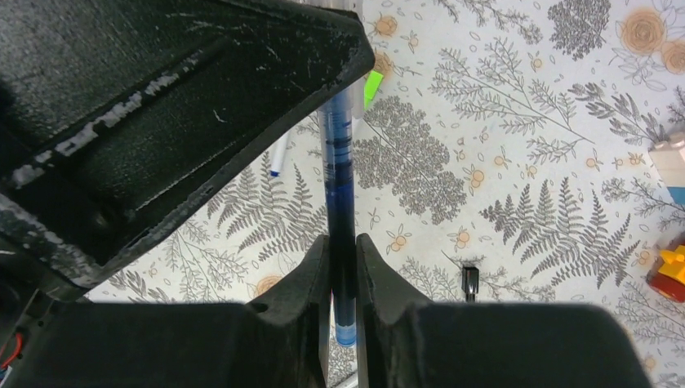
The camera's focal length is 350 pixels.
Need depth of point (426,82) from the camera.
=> 33.0cm
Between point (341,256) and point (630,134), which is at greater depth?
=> point (630,134)
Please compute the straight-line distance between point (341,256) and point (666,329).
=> 40.1cm
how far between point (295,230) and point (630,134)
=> 33.2cm
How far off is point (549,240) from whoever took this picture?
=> 33.8cm
